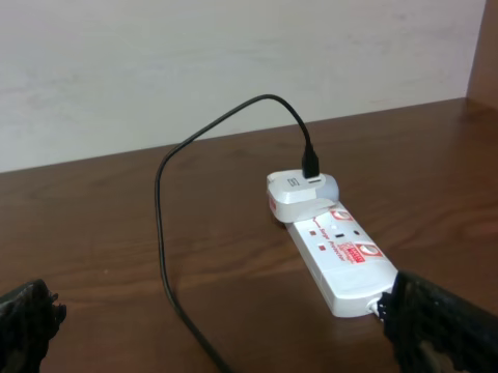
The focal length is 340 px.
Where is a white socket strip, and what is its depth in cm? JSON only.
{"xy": [353, 270], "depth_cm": 28.0}
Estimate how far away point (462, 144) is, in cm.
49.7
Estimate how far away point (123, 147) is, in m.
0.608
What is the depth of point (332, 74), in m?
0.597
